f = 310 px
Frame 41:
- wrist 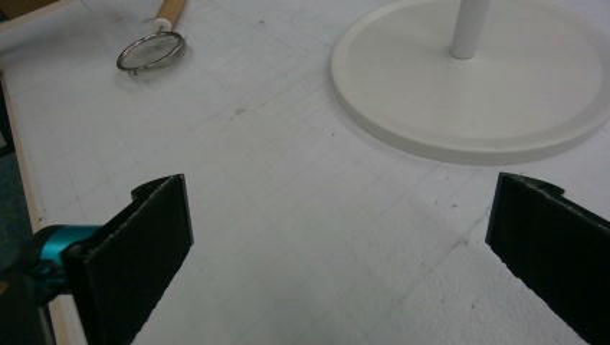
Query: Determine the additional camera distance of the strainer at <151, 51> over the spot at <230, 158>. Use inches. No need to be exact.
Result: 5 inches
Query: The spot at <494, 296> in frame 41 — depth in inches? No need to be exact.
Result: 6 inches
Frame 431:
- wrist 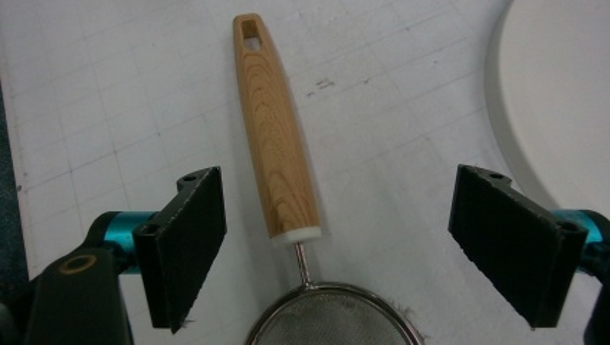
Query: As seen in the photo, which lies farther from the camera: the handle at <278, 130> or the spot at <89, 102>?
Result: the spot at <89, 102>
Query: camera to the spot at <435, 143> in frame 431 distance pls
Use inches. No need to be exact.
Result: 6 inches
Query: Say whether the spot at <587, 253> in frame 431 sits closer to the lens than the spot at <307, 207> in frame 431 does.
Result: yes
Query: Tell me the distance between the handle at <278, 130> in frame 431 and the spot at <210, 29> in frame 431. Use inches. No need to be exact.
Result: 3 inches
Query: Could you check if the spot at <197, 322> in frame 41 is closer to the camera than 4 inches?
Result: no
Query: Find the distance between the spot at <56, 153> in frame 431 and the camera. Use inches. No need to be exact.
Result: 6 inches
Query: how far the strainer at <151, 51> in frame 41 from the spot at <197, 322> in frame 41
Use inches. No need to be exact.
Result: 12 inches
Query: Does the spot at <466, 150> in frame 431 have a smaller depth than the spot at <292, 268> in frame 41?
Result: yes
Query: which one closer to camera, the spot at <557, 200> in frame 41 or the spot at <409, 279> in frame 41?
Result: the spot at <557, 200> in frame 41
